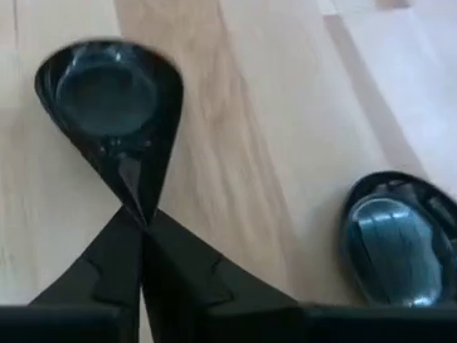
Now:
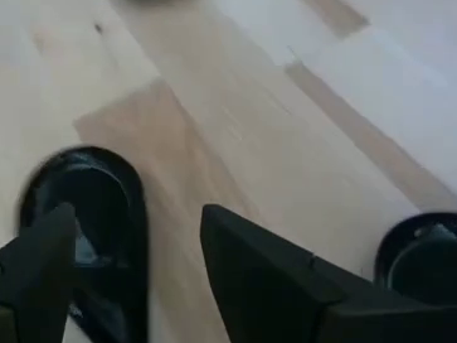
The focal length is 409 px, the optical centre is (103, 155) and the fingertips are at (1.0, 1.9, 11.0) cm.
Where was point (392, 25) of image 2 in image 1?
[427, 14]
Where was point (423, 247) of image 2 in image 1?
[384, 197]
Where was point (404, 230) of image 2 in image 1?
[376, 179]
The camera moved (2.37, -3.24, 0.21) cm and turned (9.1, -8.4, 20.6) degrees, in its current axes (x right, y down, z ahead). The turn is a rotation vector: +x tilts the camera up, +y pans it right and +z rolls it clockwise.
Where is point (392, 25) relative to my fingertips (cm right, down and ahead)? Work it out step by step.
In image 1: (427, 14)
Lens distortion: small
With the camera's turn undone = (427, 14) rotated by (-9.1, 8.4, -20.6) degrees = (442, -50)
Parallax in y = -50 - 25 = -75 px
Pixels from centre = -50 - 155 = -205 px
Depth = (focal length * move down - pixels from centre * move ahead) / parallax = (409 * (-3.24) - (-205) * 0.21) / (-75) = (-1325.16 - (-43.05)) / (-75) = -1282.11 / (-75) = 17.1 cm
Right of the camera = (x - centre x) * depth / focal length = (392 - 103) * 17.1 / 409 = 12.1 cm
Down from the camera = (y - centre y) * depth / focal length = (25 - 155) * 17.1 / 409 = -5.4 cm
From the fingertips = (right, down, depth) - fingertips = (12.1, -5.4, 17.1) - (1.0, 1.9, 11.0) = (11.1, -7.3, 6.1) cm
Would the fingertips close on that exact spot? no
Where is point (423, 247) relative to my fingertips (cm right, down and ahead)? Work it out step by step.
In image 1: (384, 197)
Lens distortion: small
With the camera's turn undone = (384, 197) rotated by (-9.1, 8.4, -20.6) degrees = (494, 144)
Parallax in y = 144 - 247 = -103 px
Pixels from centre = 144 - 155 = -11 px
Depth = (focal length * move down - pixels from centre * move ahead) / parallax = (409 * (-3.24) - (-11) * 0.21) / (-103) = (-1325.16 - (-2.31)) / (-103) = -1322.85 / (-103) = 12.8 cm
Right of the camera = (x - centre x) * depth / focal length = (423 - 103) * 12.8 / 409 = 10.0 cm
Down from the camera = (y - centre y) * depth / focal length = (247 - 155) * 12.8 / 409 = 2.9 cm
From the fingertips = (right, down, depth) - fingertips = (10.0, 2.9, 12.8) - (1.0, 1.9, 11.0) = (9.0, 1.0, 1.8) cm
Would the fingertips close on that exact spot? no
